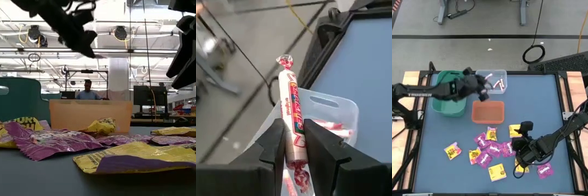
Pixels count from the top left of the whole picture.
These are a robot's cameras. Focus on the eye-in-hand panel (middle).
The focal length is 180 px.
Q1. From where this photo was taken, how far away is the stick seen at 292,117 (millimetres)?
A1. 103 millimetres.

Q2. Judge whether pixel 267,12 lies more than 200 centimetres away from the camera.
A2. Yep.

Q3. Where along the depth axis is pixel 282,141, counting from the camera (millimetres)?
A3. 83 millimetres.

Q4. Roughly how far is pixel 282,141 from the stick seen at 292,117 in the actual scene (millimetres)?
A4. 23 millimetres.

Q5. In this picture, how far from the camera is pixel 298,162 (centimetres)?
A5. 9.1 centimetres.

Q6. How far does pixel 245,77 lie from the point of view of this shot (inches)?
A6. 84.6 inches.

